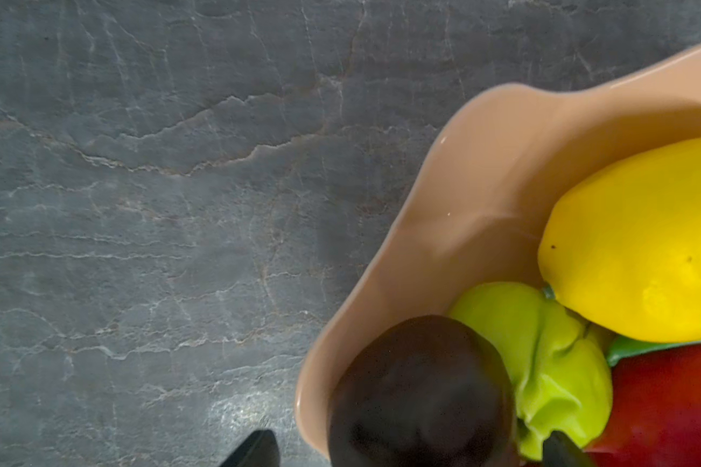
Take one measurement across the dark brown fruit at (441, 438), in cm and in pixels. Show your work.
True span ~ 5.6 cm
Edge pixels: (329, 451), (515, 431)
Span in the image = sqrt((515 - 329)**2 + (451 - 431)**2) = 187 px
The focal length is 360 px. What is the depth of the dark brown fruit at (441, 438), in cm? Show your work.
Distance from the camera = focal length * true span / span in the image = 360 * 5.6 / 187 = 10.8 cm
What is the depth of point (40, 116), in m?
0.152
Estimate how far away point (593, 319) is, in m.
0.128
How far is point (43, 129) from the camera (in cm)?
15.3
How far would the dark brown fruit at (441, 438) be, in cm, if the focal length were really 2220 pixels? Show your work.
Distance from the camera = focal length * true span / span in the image = 2220 * 5.6 / 187 = 66.5 cm
